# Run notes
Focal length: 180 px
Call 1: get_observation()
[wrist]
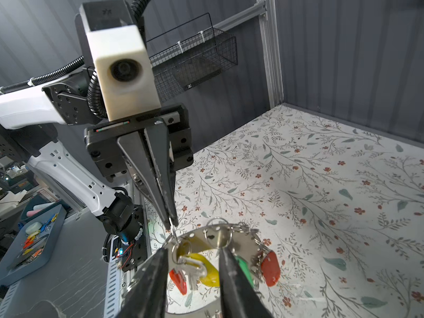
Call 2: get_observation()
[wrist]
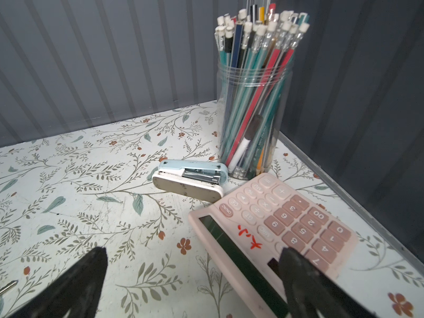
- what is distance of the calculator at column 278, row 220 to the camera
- 208 mm.
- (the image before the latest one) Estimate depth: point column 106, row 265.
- 489 mm.
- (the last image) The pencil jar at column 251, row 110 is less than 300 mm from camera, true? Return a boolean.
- True
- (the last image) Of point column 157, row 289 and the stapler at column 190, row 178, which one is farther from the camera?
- The stapler at column 190, row 178.
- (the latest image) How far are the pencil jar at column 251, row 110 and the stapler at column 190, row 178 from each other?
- 114 mm.
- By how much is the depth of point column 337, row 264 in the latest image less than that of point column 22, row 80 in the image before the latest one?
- 317 mm.
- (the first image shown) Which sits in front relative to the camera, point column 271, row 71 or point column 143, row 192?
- Point column 143, row 192.
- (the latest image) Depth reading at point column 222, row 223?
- 197 mm.
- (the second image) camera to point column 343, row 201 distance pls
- 248 mm.
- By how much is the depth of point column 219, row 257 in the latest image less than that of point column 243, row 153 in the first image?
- 520 mm.
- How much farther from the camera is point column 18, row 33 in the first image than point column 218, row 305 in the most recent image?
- 281 mm.
